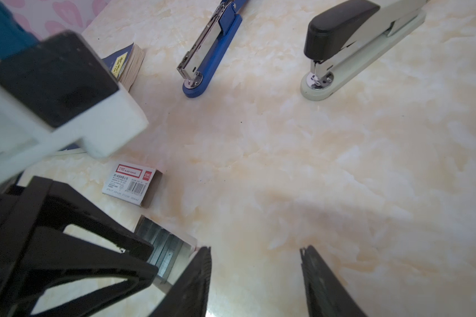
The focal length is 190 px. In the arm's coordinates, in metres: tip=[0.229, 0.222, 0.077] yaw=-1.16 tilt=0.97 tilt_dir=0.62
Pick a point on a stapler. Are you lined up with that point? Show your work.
Stapler: at (352, 33)
Going straight down, the gripper lands at: (278, 255)
Offset right in the picture: about 0.084 m
Offset up in the picture: about 0.159 m
Picture right, in the arm's axes = (cos(yaw), sin(yaw)) = (cos(-1.16), sin(-1.16)) = (0.399, -0.917)
Picture up, in the arm's axes = (-sin(yaw), cos(yaw)) = (0.917, 0.399)
Move = offset right * picture right + offset up * picture up = 0.084 * (0.399, -0.917) + 0.159 * (0.917, 0.399) = (0.179, -0.014) m
Goal = tip + move = (0.229, 0.222) + (0.179, -0.014) = (0.408, 0.208) m
Length of the move = sqrt(0.179^2 + (-0.014)^2) = 0.180 m
Lined up (within 0.02 m)? 0.180 >= 0.02, so no
